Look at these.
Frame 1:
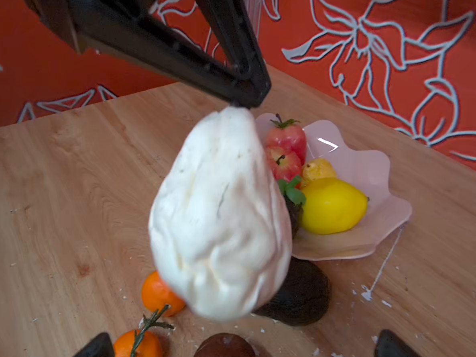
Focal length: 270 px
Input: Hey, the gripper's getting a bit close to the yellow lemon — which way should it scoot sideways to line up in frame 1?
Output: Right.
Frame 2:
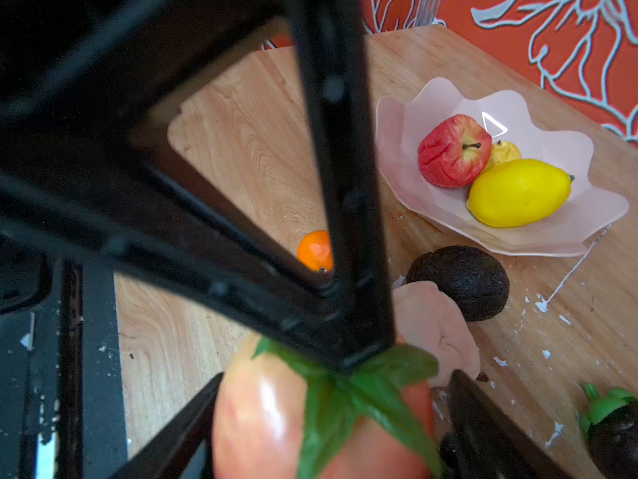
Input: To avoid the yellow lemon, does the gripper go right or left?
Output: Left.
